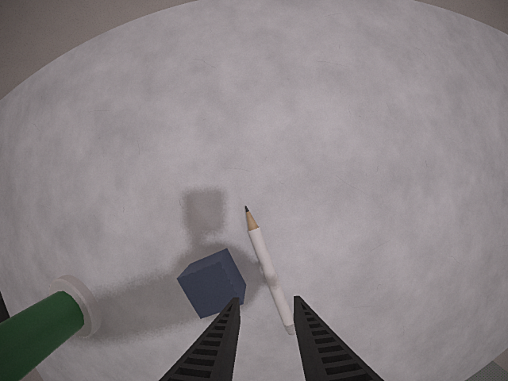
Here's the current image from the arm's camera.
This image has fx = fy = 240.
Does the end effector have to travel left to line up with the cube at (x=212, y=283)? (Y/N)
Y.

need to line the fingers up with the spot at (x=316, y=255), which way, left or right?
right

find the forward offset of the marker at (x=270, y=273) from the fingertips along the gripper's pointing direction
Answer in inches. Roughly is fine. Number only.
4

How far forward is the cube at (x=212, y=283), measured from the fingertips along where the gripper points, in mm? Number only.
61

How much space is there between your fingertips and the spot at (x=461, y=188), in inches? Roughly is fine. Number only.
11

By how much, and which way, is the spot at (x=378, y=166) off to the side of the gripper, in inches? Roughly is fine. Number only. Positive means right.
5

